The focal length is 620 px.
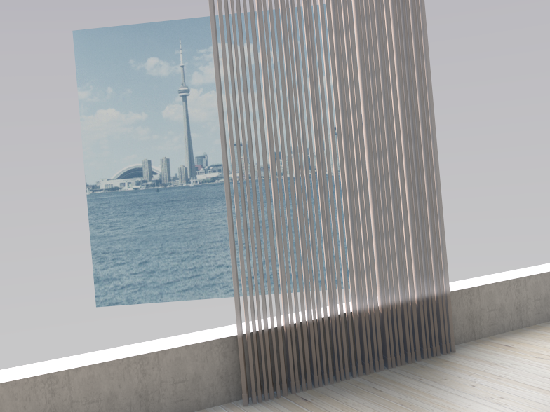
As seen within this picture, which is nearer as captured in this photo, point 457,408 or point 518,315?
point 457,408

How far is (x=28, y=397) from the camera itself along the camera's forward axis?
2.15 meters

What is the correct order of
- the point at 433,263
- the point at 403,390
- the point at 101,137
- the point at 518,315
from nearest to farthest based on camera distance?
1. the point at 403,390
2. the point at 433,263
3. the point at 518,315
4. the point at 101,137

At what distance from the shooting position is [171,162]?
32.3 metres

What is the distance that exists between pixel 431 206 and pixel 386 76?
0.64m

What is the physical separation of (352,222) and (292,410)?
823 millimetres

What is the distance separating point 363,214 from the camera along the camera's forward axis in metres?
2.74

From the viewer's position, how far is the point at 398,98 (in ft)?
9.46

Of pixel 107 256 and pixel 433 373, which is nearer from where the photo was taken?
pixel 433 373

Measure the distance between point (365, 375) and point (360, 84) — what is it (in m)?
1.28

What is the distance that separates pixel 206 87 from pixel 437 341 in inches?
1191

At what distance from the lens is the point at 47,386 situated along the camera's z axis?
2182 mm

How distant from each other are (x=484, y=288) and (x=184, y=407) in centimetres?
163

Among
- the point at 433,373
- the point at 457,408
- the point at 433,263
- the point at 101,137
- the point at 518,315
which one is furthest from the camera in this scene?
the point at 101,137

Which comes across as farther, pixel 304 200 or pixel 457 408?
pixel 304 200

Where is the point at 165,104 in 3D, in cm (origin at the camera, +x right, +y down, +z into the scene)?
(-571, -531, 3219)

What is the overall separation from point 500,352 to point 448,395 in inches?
24.2

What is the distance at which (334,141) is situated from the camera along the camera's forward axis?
2.67 meters

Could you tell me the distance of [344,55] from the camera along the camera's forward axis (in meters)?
2.70

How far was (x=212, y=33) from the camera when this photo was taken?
7.90ft

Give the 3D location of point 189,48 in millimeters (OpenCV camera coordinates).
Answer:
(-4449, -8226, 32038)

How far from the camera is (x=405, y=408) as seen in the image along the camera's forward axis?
2.32 metres

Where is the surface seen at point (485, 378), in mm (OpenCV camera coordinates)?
(846, 696, 2580)
